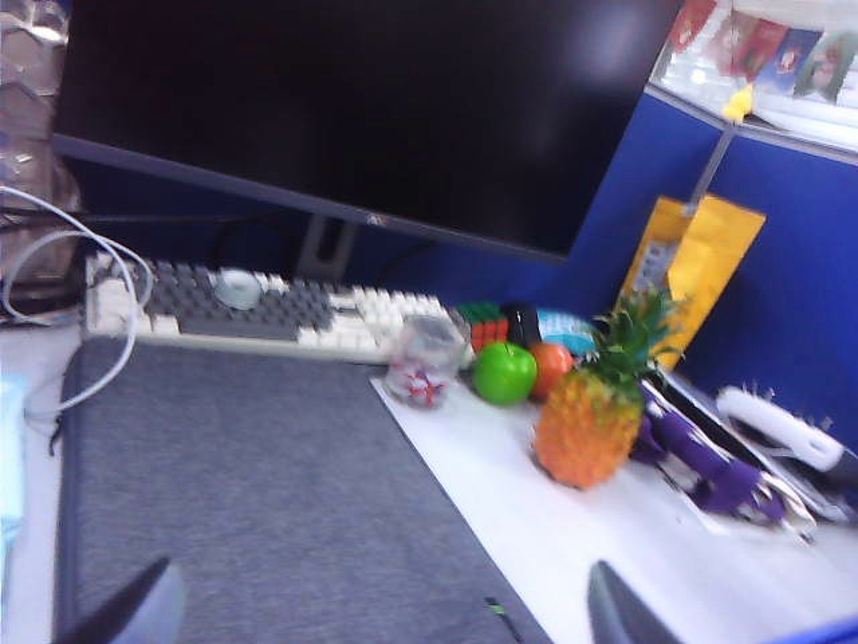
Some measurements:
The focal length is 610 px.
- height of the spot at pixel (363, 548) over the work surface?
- It's 2.3 cm up.
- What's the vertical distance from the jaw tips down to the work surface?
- I'd estimate 24.0 cm.
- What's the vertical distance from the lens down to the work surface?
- The camera is at 30.7 cm.
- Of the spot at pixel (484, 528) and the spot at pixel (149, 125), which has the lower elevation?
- The spot at pixel (484, 528) is lower.
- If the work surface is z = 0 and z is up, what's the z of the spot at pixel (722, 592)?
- Its height is 0.0 cm.
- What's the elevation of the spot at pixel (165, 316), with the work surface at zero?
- Its height is 3.6 cm.
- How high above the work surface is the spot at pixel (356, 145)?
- Its height is 24.4 cm.
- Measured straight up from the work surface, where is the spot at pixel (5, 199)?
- It's 11.1 cm up.
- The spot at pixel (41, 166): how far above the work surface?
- It's 14.4 cm up.
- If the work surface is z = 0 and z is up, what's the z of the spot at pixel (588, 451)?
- It's 4.9 cm up.
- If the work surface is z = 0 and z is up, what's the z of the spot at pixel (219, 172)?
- It's 18.4 cm up.
